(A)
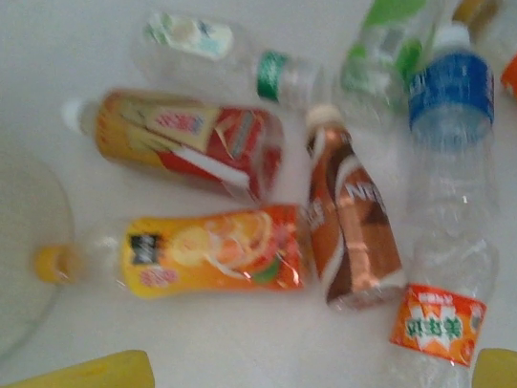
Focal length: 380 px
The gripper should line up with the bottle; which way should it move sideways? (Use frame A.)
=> right
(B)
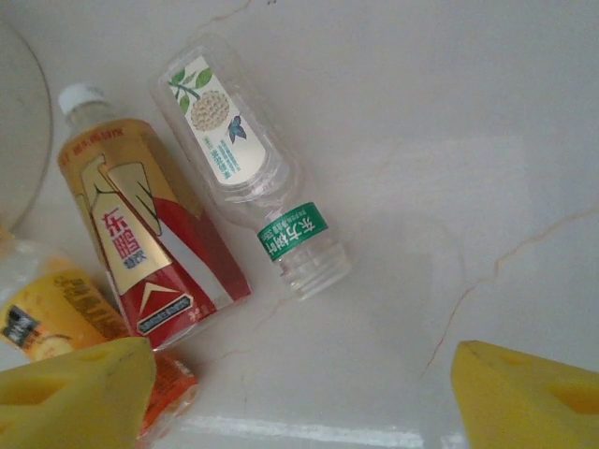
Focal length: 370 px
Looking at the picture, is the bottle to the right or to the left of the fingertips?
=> left
